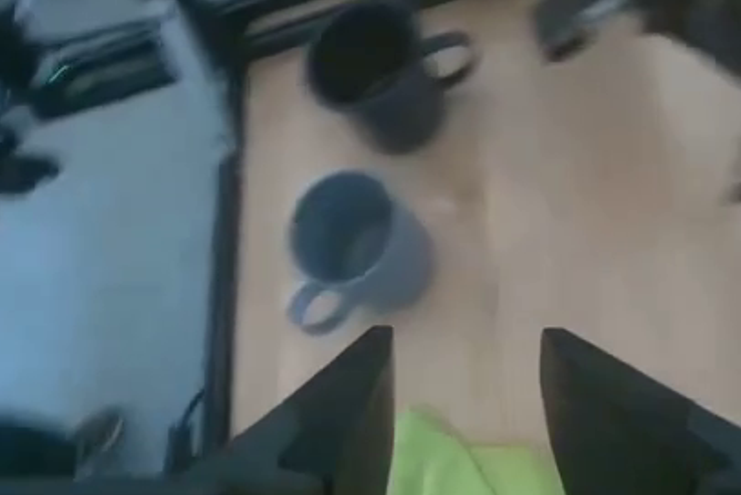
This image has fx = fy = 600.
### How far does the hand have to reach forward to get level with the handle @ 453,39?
roughly 41.5 cm

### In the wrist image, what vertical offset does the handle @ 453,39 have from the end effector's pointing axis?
up by 5.5 cm

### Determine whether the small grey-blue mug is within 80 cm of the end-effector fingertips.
yep

